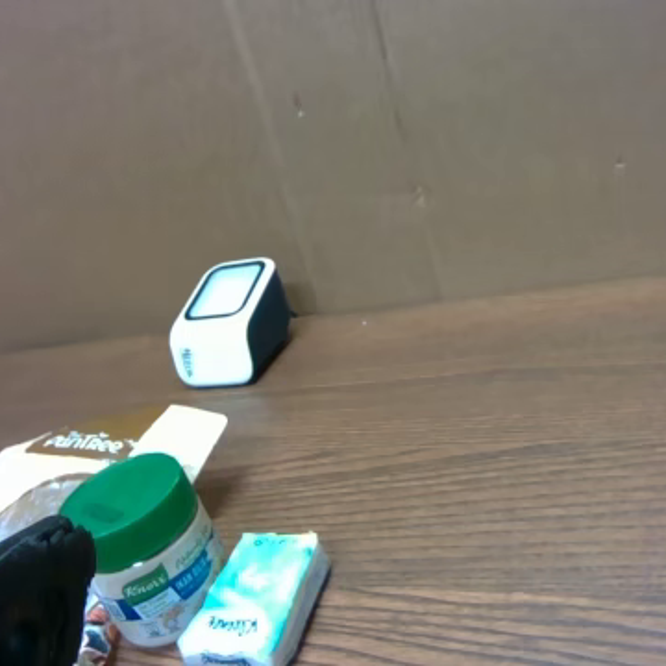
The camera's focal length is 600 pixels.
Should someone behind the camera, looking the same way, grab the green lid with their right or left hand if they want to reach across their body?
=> right
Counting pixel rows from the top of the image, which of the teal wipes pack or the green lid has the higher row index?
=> the teal wipes pack
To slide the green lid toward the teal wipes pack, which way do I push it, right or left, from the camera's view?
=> right
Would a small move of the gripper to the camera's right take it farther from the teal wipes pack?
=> yes
